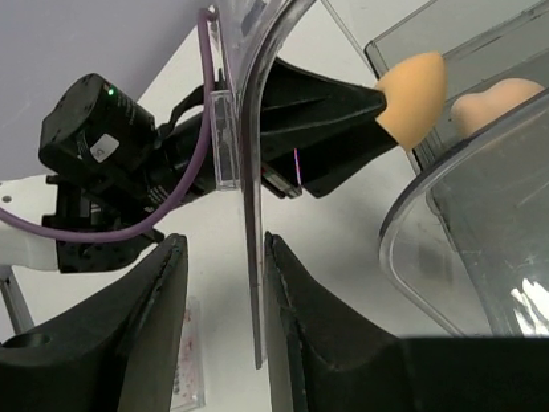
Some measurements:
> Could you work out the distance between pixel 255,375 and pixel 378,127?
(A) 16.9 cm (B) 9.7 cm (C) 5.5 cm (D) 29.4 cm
D
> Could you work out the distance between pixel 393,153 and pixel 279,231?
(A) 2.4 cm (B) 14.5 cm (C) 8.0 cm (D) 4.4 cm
B
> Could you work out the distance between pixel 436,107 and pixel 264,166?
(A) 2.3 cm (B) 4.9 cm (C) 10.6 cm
C
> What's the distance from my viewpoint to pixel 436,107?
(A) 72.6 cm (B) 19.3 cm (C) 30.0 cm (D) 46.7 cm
C
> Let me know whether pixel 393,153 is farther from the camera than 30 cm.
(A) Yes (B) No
A
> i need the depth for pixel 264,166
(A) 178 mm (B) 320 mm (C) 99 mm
B
